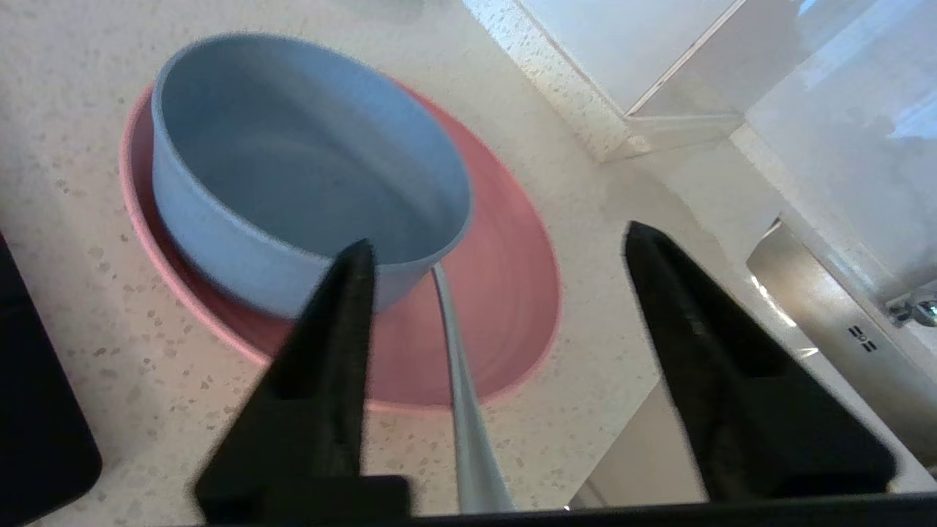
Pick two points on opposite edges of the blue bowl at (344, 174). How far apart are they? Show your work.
True size: about 12.3 cm
Endpoints: (153, 178), (465, 172)
Size in the image = sqrt((465 - 153)^2 + (178 - 172)^2) = 312 px
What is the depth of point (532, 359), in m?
0.203
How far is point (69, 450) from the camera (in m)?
0.132
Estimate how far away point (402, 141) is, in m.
0.228
